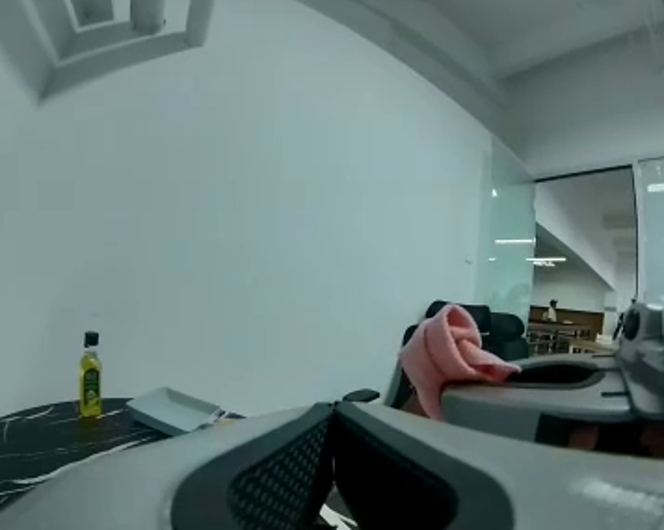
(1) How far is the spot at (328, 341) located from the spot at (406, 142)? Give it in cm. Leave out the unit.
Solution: 119.3
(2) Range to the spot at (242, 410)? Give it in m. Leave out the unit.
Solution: 1.063
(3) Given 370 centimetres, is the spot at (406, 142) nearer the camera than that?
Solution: yes
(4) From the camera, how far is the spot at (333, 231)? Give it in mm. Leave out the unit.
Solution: 1280
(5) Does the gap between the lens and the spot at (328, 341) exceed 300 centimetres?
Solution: no
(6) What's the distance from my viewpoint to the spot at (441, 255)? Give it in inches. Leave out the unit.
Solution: 66.0
